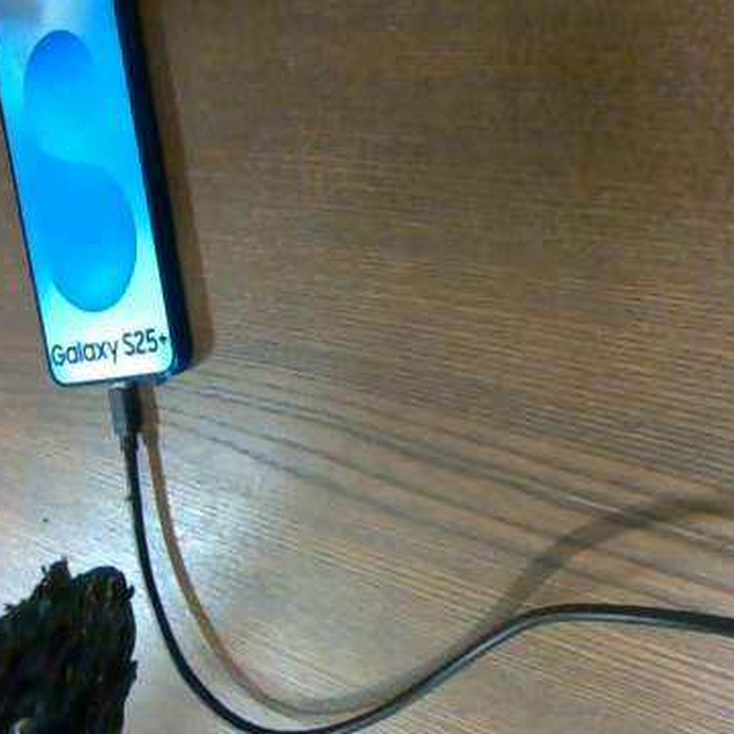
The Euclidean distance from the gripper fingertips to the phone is 25.2 centimeters.
